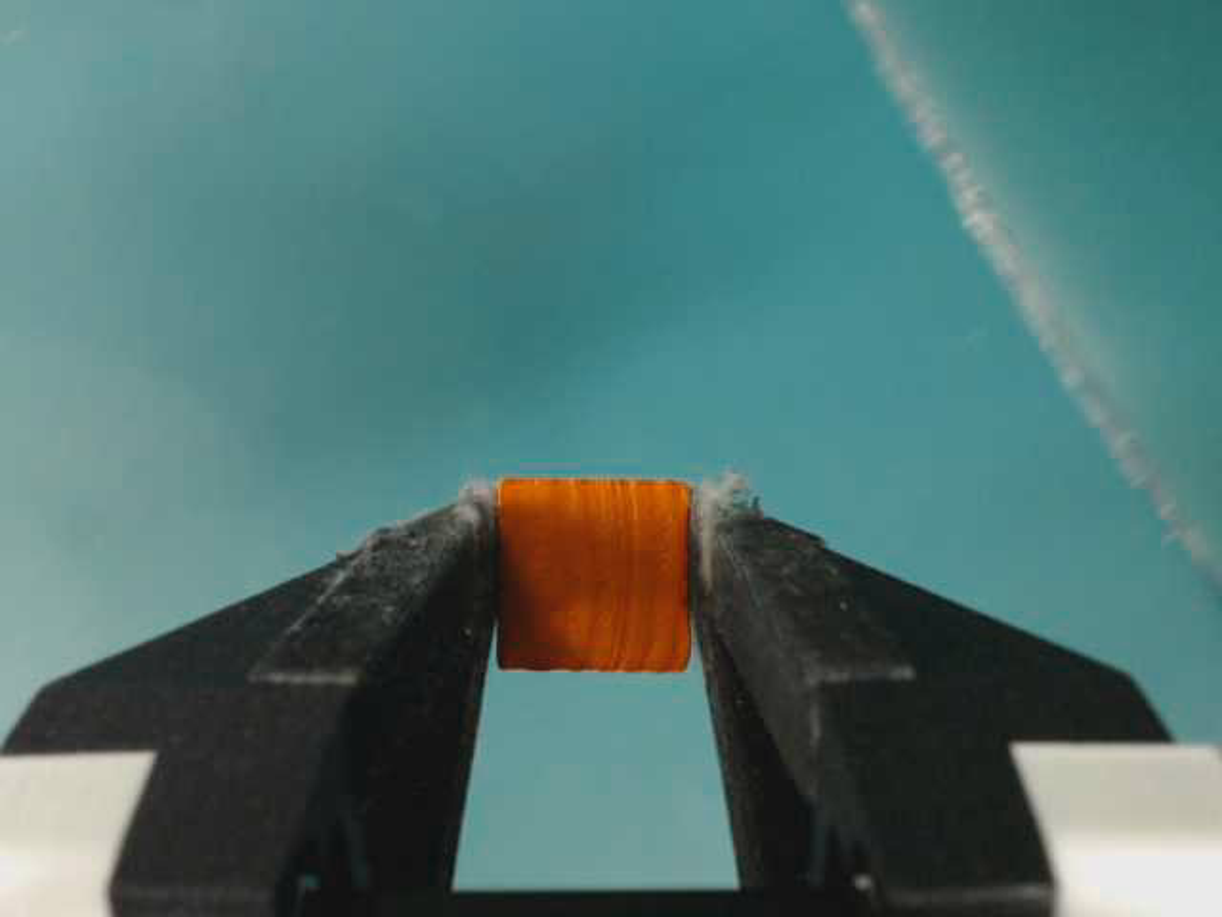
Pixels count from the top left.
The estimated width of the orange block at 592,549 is 2 centimetres.
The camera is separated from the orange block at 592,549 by 14 centimetres.
